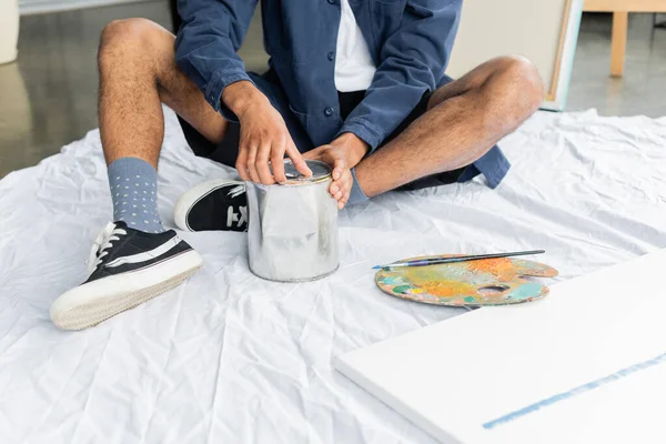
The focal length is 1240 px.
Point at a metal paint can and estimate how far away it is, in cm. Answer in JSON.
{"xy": [293, 226], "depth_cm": 215.5}
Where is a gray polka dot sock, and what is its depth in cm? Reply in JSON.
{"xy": [134, 194], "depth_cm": 223.3}
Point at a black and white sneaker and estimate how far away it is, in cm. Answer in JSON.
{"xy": [124, 274], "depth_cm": 208.1}
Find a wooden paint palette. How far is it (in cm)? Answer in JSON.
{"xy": [466, 281], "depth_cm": 216.5}
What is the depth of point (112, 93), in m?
2.35
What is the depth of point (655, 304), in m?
2.07
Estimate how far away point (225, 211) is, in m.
2.44
